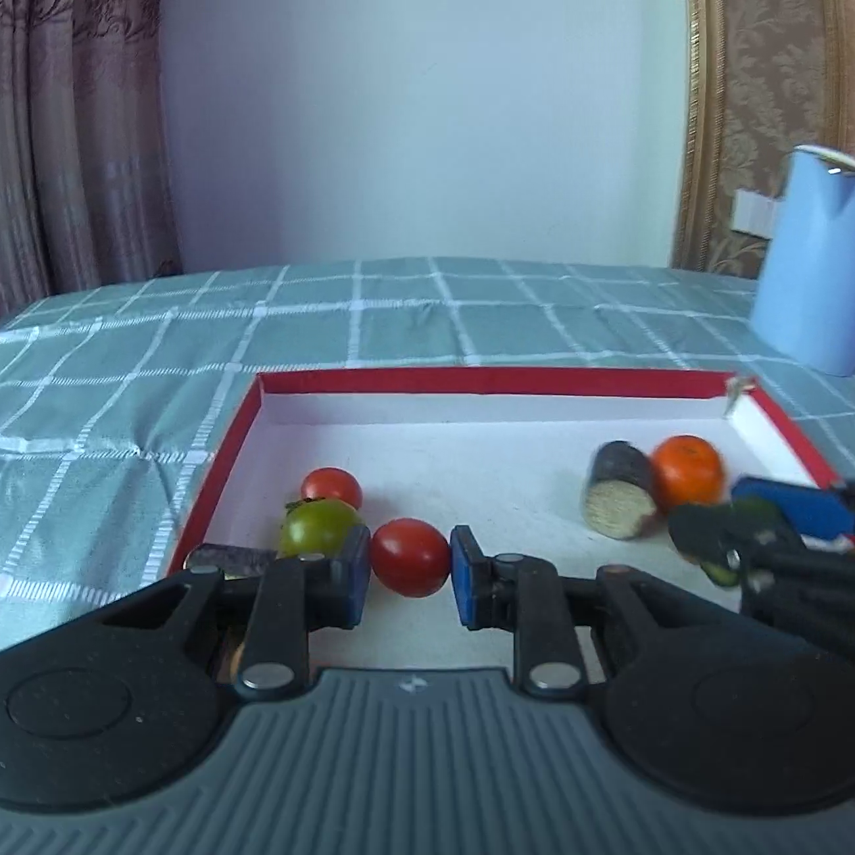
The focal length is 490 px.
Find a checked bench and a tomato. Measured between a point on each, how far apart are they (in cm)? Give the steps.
Checked bench: pixel (98, 369), depth ≈ 35.1 cm
Tomato: pixel (412, 556), depth ≈ 13.9 cm
Difference across the image ≈ 27.7 cm
Depth difference = 35.1 - 13.9 = 21.2 cm
Straight-line distance = sqrt(difference across the image^2 + depth difference^2) = sqrt(27.7^2 + 21.2^2) = 34.9 cm
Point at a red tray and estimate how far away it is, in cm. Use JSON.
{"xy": [492, 382], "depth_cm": 28.1}
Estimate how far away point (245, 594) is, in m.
0.094
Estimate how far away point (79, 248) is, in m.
0.786
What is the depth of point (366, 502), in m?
0.234
